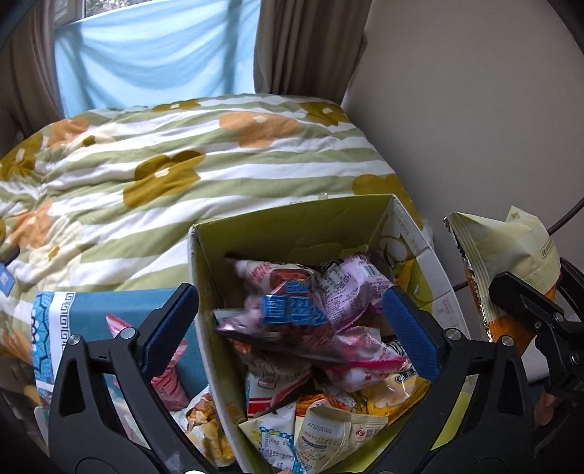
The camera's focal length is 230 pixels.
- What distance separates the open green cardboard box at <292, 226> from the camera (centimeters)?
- around 24.9 cm
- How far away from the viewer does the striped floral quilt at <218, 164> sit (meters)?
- around 0.665 m
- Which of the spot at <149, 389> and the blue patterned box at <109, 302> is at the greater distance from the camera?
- the blue patterned box at <109, 302>
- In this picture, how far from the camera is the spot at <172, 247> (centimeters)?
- around 48.6 cm
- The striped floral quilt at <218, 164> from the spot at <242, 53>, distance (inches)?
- around 30.3 in
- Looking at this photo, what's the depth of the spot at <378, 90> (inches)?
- around 33.9 in
